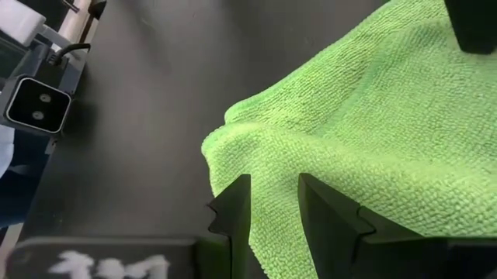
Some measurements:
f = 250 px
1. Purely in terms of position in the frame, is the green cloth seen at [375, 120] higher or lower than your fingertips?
higher
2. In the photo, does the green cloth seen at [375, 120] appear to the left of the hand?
nope
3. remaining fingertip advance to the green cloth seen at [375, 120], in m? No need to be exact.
about 0.02 m
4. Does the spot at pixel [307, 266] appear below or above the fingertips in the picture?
below
